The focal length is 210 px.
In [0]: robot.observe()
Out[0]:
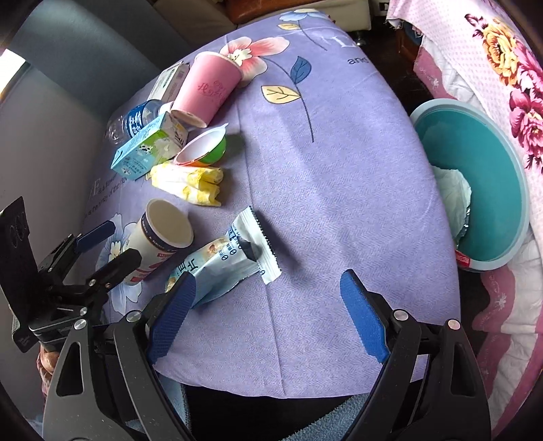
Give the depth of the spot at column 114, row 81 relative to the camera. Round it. approx. 0.38 m
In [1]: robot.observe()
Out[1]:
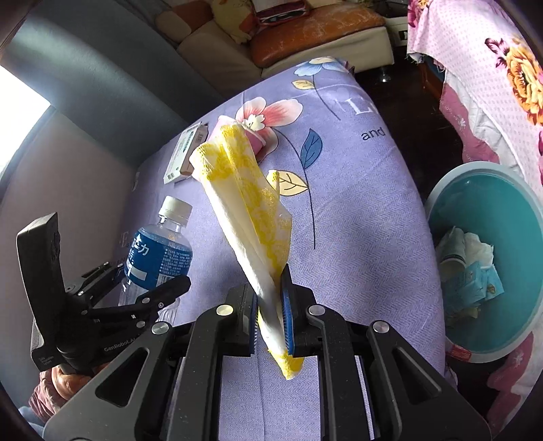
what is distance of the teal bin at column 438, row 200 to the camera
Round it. approx. 0.18 m
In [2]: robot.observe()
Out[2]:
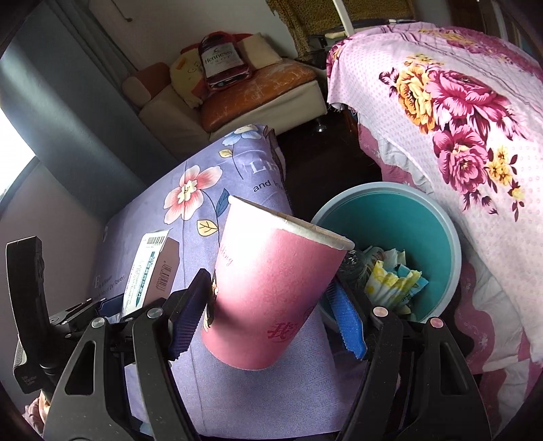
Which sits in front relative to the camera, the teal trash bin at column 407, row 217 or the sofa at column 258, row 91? the teal trash bin
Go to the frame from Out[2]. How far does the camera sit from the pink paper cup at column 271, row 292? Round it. approx. 0.08 m
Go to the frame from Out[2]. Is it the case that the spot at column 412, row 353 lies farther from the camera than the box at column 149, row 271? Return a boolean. false
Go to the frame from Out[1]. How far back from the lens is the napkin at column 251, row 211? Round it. approx. 0.10 m
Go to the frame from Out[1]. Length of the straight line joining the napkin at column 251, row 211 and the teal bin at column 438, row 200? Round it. approx. 0.22 m
